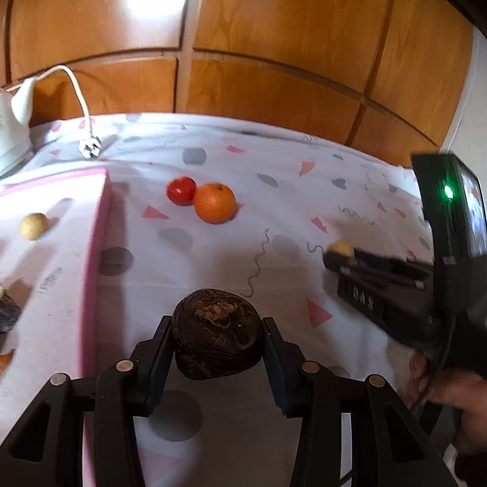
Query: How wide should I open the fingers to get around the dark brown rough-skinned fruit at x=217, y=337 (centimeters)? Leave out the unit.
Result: 4.3
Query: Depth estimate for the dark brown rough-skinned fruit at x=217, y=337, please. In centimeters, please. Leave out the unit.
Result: 9.9
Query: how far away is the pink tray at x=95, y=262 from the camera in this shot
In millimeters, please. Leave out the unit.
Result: 150
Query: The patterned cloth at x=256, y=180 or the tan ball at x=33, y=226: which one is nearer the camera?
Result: tan ball
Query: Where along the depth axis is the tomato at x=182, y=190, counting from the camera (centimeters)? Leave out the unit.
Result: 21.8
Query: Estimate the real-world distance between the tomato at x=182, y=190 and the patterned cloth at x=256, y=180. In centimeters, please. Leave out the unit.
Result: 11.2
